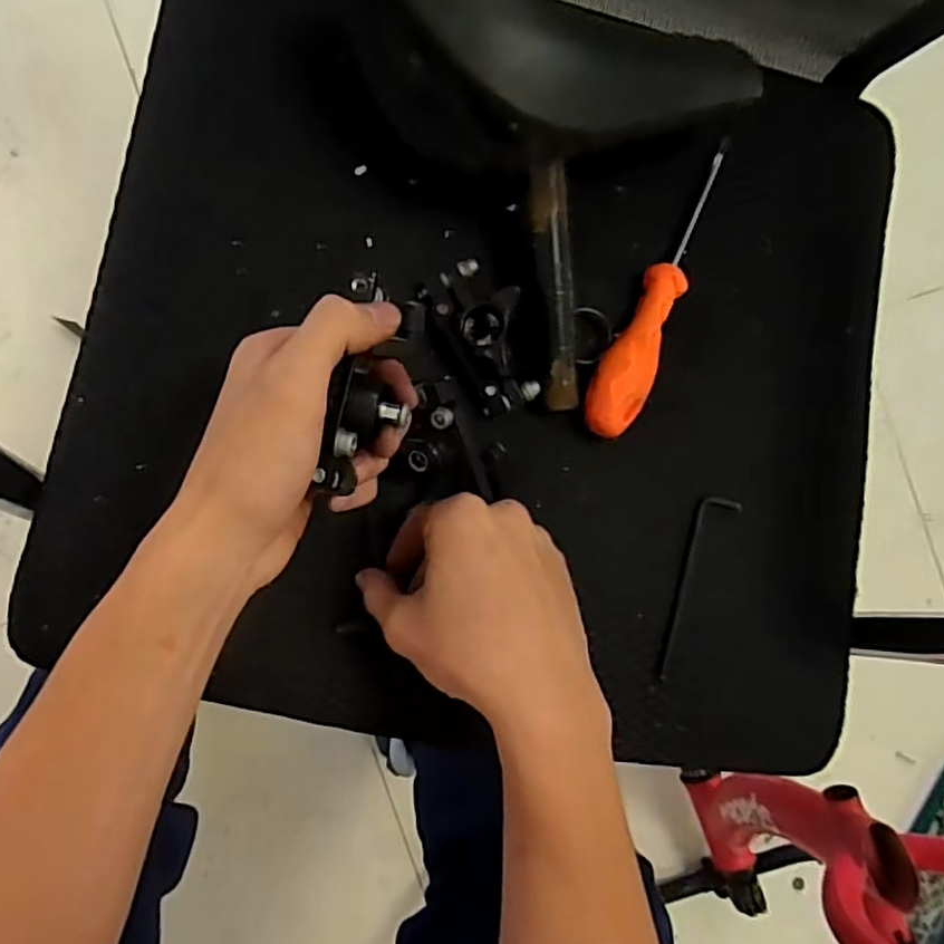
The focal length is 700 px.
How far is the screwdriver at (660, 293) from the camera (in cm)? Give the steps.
Edge pixels: (728, 137), (594, 435)
Physical size across the view ≈ 18.7 cm
Apparent size = sqrt((728 - 594)^2 + (435 - 137)^2) = 327 px
Depth = focal length * physical size / apparent size = 700 * 18.7 / 327 = 40.0 cm
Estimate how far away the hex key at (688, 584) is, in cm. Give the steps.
Edge pixels: (737, 501), (658, 680)
Physical size across the view ≈ 11.3 cm
Apparent size = sqrt((737 - 658)^2 + (680 - 501)^2) = 196 px
Depth = focal length * physical size / apparent size = 700 * 11.3 / 196 = 40.4 cm
